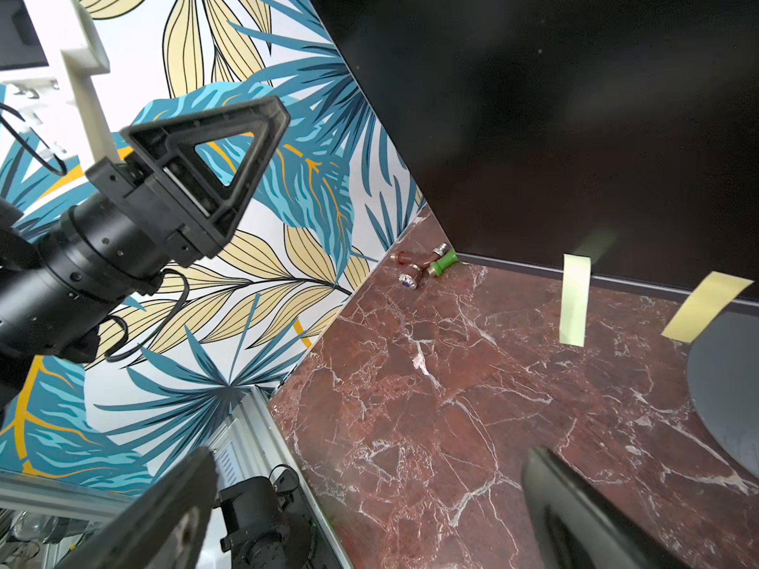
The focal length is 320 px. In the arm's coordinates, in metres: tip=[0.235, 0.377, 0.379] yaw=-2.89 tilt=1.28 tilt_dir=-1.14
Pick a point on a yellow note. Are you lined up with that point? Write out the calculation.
Yellow note: pixel (722, 287)
Spot straight below the gripper: below the picture
Offset right in the picture ≈ 0.180 m
Offset up in the picture ≈ 0.119 m
Picture right, in the arm's axes = (cos(yaw), sin(yaw)) = (cos(-2.89), sin(-2.89)) = (-0.969, -0.249)
Picture up, in the arm's axes = (-sin(yaw), cos(yaw)) = (0.249, -0.969)
Move = offset right × picture right + offset up × picture up = 0.180 × (-0.969, -0.249) + 0.119 × (0.249, -0.969) = (-0.145, -0.160) m
New position = tip + move = (0.235, 0.377) + (-0.145, -0.160) = (0.090, 0.217) m
Length of the move = √((-0.145)² + (-0.160)²) = 0.216 m
Lined up (within 0.02 m)? 0.216 ≥ 0.02, so no
